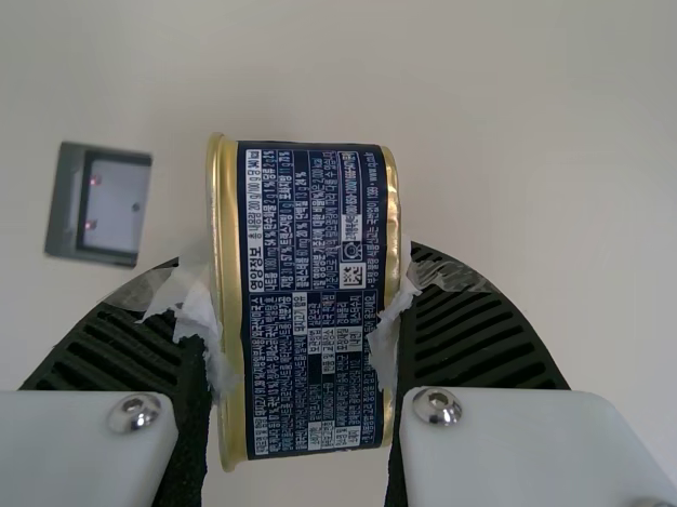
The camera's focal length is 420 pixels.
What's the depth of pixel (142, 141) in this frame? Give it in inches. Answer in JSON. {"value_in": 9.0}
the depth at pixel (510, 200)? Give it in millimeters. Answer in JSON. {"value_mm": 230}
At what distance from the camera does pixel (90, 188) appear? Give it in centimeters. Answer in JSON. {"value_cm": 22.8}
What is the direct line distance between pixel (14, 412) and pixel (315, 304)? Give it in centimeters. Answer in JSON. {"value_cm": 6.1}
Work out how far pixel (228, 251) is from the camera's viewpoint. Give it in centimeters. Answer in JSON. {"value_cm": 10.0}
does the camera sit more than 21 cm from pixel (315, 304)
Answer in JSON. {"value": false}
